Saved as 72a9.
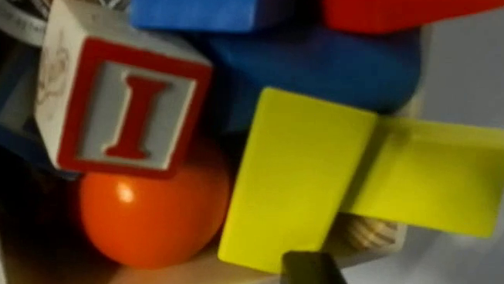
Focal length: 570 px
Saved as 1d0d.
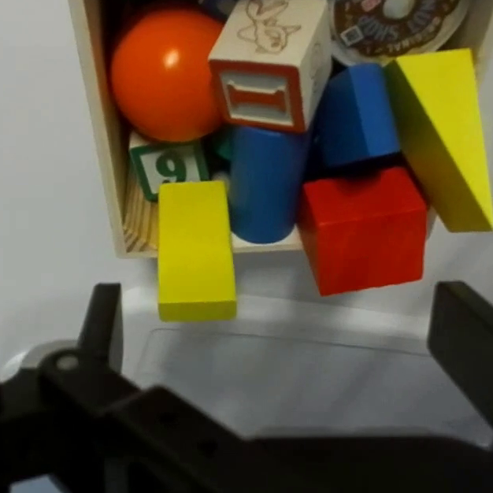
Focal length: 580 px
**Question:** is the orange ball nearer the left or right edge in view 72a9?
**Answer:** Left

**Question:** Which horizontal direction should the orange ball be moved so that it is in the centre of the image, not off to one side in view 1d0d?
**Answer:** Right

